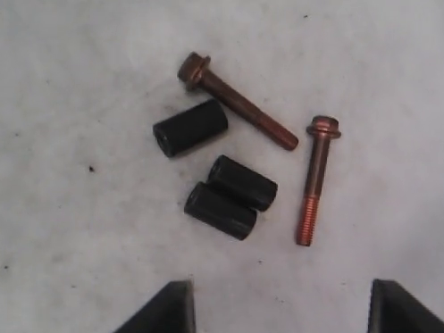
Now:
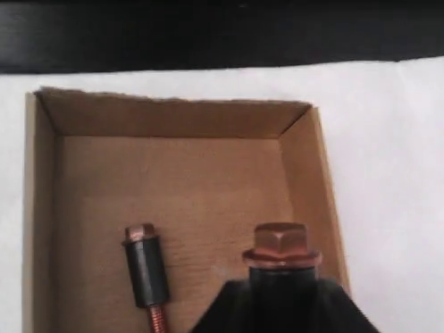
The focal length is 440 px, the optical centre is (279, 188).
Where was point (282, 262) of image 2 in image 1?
moved
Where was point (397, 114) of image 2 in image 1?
out of view
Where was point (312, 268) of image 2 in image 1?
moved
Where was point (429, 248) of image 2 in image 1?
out of view
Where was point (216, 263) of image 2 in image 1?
out of view
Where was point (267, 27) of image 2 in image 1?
out of view
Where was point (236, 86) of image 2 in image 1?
out of view
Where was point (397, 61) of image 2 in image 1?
out of view
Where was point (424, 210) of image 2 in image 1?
out of view
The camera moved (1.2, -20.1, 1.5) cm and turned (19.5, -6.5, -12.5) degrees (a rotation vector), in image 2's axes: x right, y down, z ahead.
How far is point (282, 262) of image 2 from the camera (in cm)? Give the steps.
Same point in image 1: it moved, so can't triangulate
Estimated depth ≈ 10.2 cm
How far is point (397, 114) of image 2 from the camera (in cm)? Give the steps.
Same point in image 1: out of view, so can't triangulate
Estimated depth ≈ 38.1 cm
